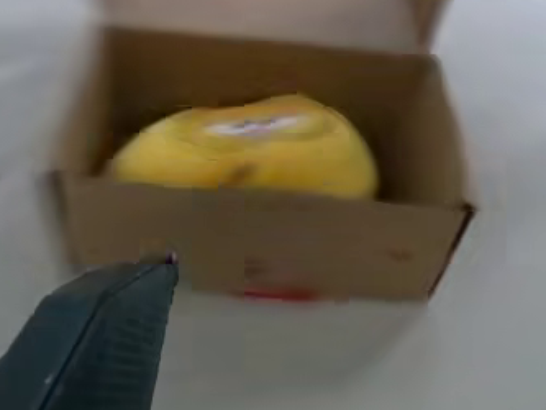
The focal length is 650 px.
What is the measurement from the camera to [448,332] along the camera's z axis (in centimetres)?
25.1

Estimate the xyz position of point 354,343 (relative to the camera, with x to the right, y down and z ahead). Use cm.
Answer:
(3.2, 5.3, 24.5)

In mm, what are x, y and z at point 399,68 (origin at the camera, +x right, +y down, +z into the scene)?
(55, -60, 282)

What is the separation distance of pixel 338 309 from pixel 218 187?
2.90 inches

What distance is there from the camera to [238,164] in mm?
242

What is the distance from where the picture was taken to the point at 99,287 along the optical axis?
0.266 feet

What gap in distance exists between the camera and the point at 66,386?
6.5cm

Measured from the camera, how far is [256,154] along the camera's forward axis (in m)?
0.244

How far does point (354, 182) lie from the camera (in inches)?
10.00

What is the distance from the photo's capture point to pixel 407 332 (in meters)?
0.250

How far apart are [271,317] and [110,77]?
0.405 feet

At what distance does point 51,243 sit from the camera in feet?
0.890

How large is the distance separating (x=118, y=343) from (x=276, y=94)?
22.5 centimetres

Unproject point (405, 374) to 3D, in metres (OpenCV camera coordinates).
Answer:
(0.050, 0.064, 0.237)

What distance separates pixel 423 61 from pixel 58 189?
0.157 meters

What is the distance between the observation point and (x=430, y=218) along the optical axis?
8.90 inches
